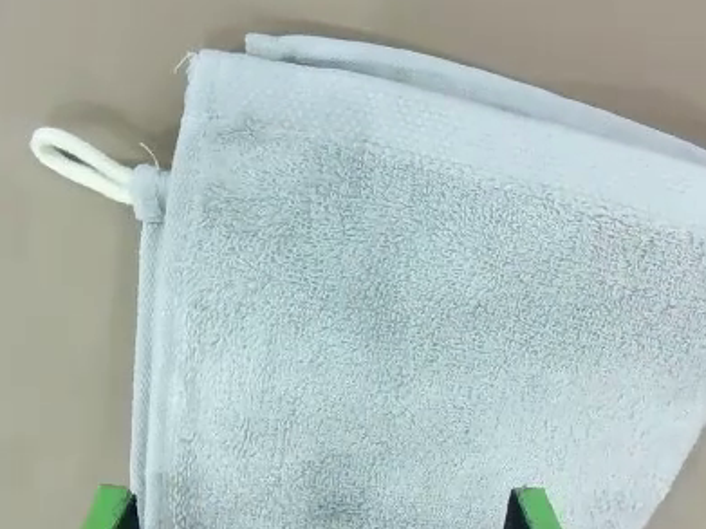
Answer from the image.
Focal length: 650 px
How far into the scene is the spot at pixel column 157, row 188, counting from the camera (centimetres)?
17.5 centimetres
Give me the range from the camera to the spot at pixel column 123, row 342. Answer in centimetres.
20.2 centimetres
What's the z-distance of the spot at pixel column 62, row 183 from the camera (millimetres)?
182 millimetres
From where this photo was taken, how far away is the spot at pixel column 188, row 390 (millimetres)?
190 millimetres
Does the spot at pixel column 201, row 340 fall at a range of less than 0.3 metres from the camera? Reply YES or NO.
YES
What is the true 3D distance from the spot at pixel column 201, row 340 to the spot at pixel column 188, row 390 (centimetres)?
1.7 centimetres
